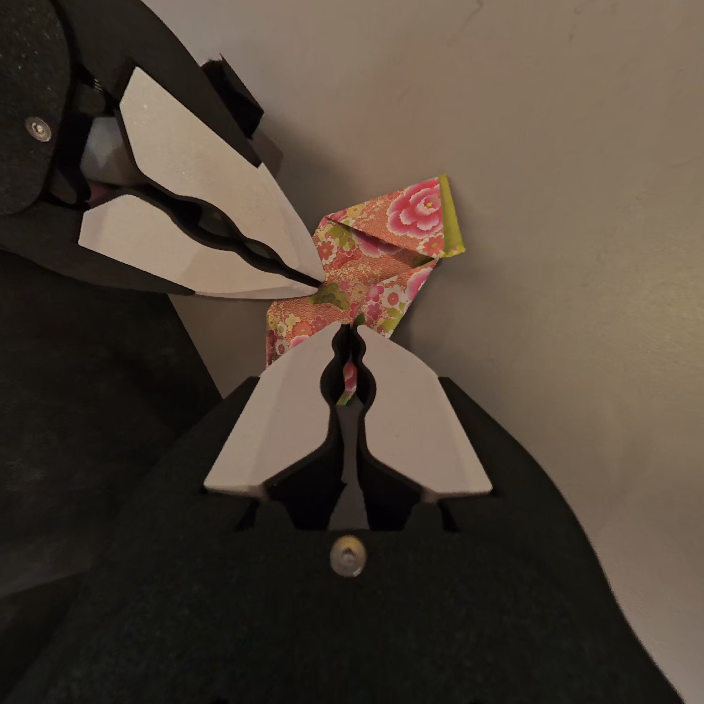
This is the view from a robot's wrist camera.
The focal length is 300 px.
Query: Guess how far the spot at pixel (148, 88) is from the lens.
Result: 0.091m.
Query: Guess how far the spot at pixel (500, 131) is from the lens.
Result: 0.114m.
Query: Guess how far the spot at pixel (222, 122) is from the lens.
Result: 0.100m.
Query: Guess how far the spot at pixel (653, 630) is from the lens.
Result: 0.112m.
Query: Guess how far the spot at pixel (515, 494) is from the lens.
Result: 0.063m.
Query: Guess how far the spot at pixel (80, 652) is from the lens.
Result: 0.042m.
